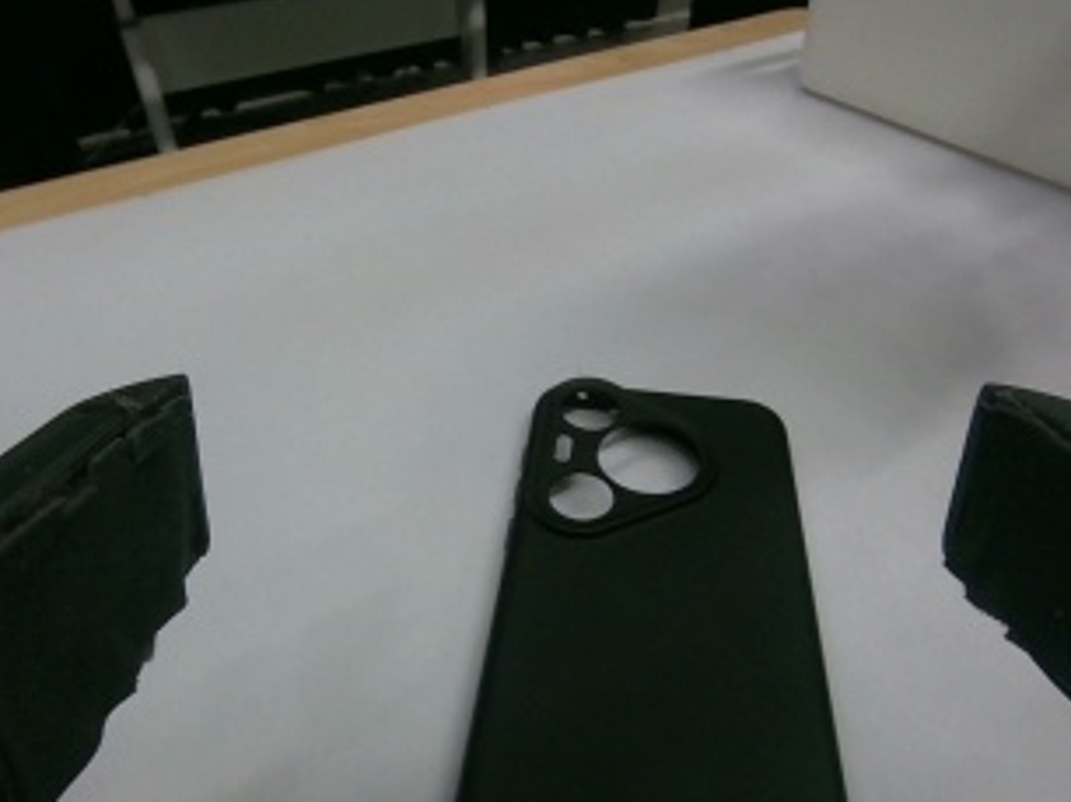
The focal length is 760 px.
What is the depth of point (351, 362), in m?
0.273
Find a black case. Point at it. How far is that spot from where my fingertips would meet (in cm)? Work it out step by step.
Where the fingertips would meet: pixel (571, 395), depth ≈ 11.2 cm
Black case: pixel (656, 628), depth ≈ 17.8 cm
Forward = object depth − fingertip depth = 17.8 − 11.2 = 6.6 cm
Right of the fingertips ≈ 2.6 cm
Down from the fingertips ≈ 5.6 cm
Distance = √(forward² + right² + down²) = √(6.6² + 2.6² + 5.6²) = 9.0 cm
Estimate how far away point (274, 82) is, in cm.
203.9
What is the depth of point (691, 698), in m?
0.165
